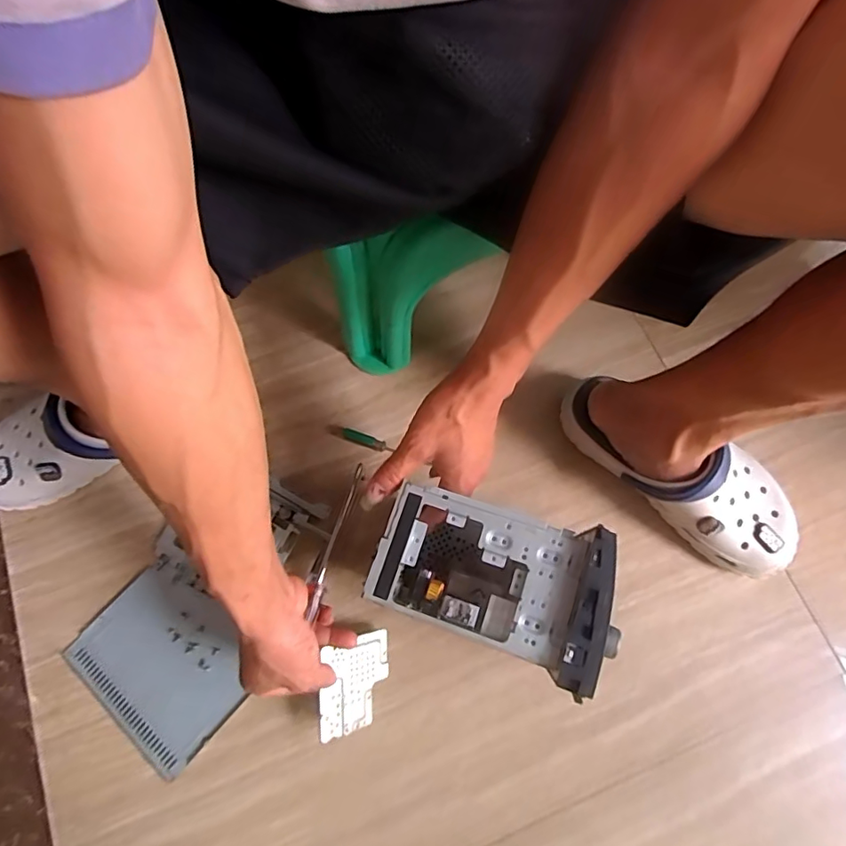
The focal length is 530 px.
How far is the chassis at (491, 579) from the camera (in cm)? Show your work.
Endpoints: (387, 521), (620, 635)
Actual size ~ 19.8 cm
Size in the image = sqrt((620 - 387)**2 + (635 - 521)**2) = 259 px
Distance = focal length * actual size / size in the image = 530 * 19.8 / 259 = 40.5 cm
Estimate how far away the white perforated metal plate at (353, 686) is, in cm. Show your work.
Endpoints: (384, 629), (322, 743)
Actual size ~ 12.8 cm
Size in the image = sqrt((384 - 322)**2 + (743 - 629)**2) = 130 px
Distance = focal length * actual size / size in the image = 530 * 12.8 / 130 = 52.2 cm
